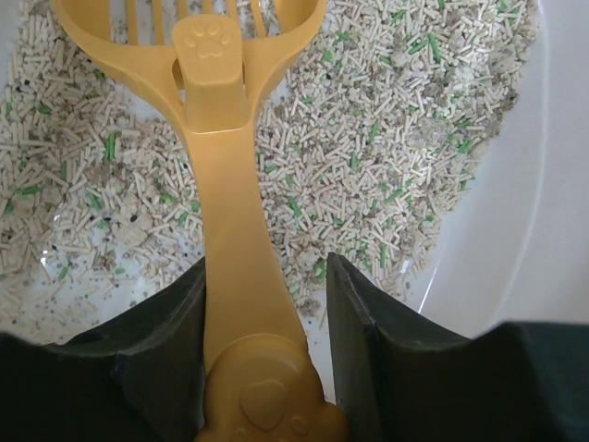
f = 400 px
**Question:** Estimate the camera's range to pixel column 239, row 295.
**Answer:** About 11.9 cm.

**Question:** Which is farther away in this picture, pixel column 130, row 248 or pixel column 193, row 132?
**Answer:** Pixel column 130, row 248.

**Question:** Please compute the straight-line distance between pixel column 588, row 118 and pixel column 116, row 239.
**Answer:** About 22.3 cm.

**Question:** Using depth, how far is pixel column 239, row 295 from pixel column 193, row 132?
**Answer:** About 5.6 cm.

